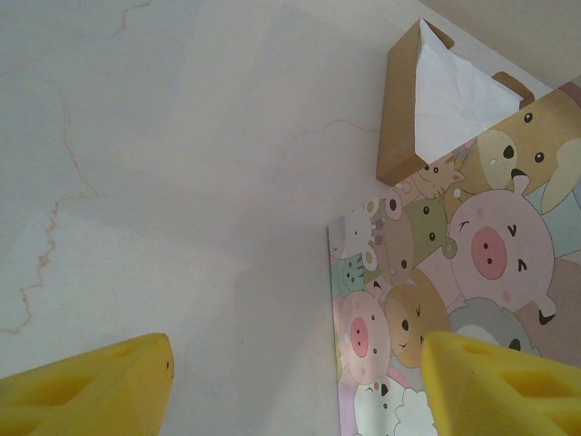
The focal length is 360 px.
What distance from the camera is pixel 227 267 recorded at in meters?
0.28

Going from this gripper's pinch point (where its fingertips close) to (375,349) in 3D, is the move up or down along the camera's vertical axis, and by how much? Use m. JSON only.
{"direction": "down", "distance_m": 0.060}

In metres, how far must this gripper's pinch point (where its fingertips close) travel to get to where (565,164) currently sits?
0.14

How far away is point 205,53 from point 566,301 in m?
0.33

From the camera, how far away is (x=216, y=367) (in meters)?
0.25

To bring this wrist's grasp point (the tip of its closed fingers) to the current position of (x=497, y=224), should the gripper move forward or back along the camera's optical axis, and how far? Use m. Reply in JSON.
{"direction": "forward", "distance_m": 0.085}

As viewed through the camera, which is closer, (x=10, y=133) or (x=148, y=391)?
(x=148, y=391)

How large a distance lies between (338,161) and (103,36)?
236 millimetres

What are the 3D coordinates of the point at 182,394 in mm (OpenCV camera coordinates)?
(-73, 119, 238)

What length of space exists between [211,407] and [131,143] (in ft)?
0.67

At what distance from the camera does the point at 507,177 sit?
0.582 feet

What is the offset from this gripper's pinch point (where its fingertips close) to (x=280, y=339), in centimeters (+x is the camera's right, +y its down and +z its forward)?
(-1.0, 6.1, 18.7)

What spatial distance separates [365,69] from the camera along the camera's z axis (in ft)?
1.42

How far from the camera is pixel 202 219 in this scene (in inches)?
11.18

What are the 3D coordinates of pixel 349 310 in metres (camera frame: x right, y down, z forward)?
(0.047, 0.075, 0.288)

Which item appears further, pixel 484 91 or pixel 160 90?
pixel 484 91

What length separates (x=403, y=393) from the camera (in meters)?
0.23

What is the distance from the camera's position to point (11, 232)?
22.5cm

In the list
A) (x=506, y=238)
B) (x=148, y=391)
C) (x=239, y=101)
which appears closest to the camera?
(x=148, y=391)

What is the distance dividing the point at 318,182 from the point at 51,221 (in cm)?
22.0

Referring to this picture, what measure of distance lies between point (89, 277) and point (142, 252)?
1.48 inches

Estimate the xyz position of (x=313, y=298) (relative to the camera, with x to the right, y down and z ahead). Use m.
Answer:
(0.019, 0.069, 0.305)

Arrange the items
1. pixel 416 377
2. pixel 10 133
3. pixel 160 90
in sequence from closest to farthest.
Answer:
pixel 416 377 → pixel 10 133 → pixel 160 90

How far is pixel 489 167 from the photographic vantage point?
18.7cm

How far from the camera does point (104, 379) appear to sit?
6.8 centimetres

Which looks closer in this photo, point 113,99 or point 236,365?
point 236,365

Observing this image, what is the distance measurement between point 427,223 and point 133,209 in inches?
8.07
